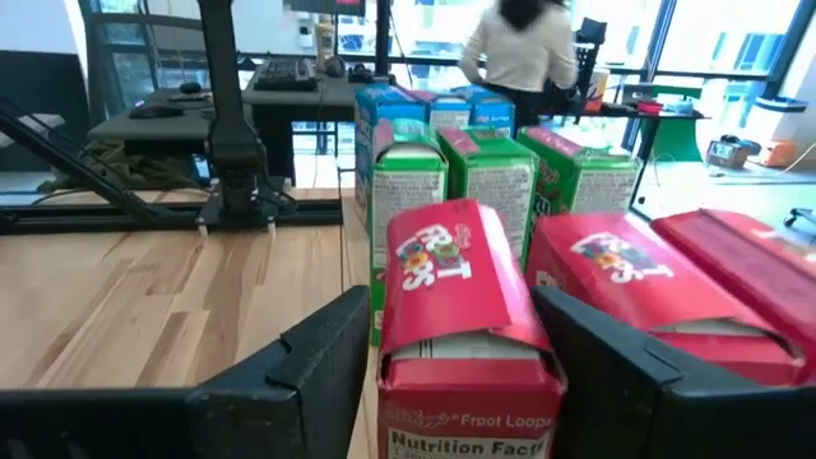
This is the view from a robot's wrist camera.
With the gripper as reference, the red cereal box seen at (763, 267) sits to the right.
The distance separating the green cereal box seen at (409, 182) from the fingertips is 0.107 metres.
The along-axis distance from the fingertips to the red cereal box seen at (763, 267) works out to 0.014 metres.
